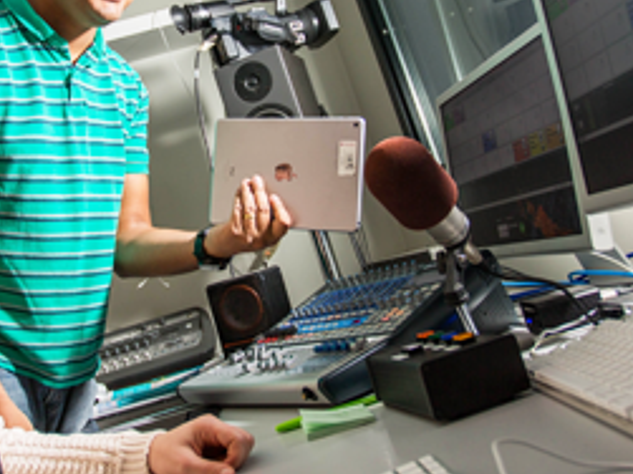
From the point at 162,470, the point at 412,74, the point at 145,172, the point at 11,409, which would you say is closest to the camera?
the point at 162,470

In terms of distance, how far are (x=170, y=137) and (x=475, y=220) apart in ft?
4.52

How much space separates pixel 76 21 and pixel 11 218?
0.51 meters

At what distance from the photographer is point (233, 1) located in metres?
2.28

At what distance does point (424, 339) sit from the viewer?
108 centimetres

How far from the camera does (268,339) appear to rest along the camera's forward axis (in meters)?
1.46

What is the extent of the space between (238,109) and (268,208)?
0.80 metres

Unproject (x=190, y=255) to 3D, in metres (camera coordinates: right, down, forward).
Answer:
(-0.29, 0.04, 1.77)

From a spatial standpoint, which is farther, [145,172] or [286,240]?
[286,240]

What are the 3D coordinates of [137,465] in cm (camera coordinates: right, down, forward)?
(-22, 27, 96)

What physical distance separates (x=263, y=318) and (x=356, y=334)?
1.60 feet

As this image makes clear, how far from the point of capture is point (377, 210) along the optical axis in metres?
2.71

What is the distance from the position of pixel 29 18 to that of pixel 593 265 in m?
1.32

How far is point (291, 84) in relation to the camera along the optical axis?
7.32 feet

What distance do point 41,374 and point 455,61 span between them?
1295 mm

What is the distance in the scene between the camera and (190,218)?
108 inches

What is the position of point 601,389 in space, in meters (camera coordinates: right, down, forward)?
(0.24, 0.13, 0.73)

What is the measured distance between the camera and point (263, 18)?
87.3 inches

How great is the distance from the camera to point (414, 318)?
1.16m

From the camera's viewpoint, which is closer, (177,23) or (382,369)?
(382,369)

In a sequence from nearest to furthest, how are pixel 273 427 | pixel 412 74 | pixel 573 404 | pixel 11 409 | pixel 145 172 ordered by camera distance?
pixel 573 404 < pixel 273 427 < pixel 11 409 < pixel 145 172 < pixel 412 74

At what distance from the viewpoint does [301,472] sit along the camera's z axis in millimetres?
840

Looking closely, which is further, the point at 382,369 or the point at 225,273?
the point at 225,273
